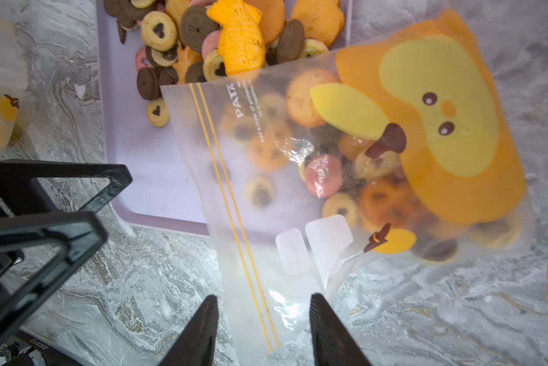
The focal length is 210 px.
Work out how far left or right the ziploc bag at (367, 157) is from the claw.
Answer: Right: 68 mm
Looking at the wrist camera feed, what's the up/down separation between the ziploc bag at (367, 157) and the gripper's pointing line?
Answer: Up: 42 mm
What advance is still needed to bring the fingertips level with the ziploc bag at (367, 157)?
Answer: 69 mm
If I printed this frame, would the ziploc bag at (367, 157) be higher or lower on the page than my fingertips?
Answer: Higher
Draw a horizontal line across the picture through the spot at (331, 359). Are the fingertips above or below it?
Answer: Above
